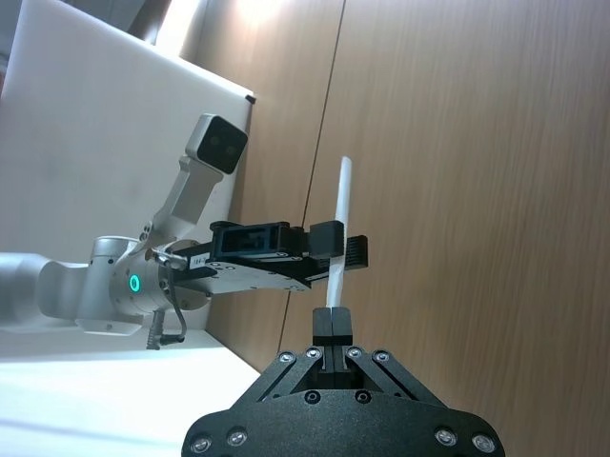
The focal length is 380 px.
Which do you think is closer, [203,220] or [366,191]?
[366,191]

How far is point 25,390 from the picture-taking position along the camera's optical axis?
59.1cm

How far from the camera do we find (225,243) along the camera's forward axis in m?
0.214

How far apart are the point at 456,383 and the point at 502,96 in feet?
1.203

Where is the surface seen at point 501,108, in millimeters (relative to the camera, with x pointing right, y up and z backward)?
(247, 154, -471)

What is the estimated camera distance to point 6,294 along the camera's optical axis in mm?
340

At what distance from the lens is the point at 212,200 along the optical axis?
40.55 inches

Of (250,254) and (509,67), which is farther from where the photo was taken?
(509,67)

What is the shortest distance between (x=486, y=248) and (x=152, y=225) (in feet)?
1.253

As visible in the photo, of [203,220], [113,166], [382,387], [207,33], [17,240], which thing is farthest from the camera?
[207,33]

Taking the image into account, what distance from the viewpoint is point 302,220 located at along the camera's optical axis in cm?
77.7

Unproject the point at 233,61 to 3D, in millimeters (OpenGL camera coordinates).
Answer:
(-241, 549, -1221)

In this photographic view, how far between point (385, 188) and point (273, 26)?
685 mm

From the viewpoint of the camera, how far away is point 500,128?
0.469 metres

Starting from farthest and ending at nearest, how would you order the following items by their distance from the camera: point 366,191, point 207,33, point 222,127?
point 207,33 → point 366,191 → point 222,127

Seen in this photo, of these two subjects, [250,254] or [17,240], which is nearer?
[250,254]

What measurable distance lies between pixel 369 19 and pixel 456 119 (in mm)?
316

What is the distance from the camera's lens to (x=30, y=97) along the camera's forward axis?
2.569 feet

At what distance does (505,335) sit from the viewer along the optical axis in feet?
1.397

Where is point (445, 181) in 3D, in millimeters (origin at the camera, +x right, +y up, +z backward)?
(194, 66, -521)

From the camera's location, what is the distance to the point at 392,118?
2.033 feet

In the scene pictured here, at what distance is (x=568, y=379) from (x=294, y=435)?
0.393 m

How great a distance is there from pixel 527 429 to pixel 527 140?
1.060ft
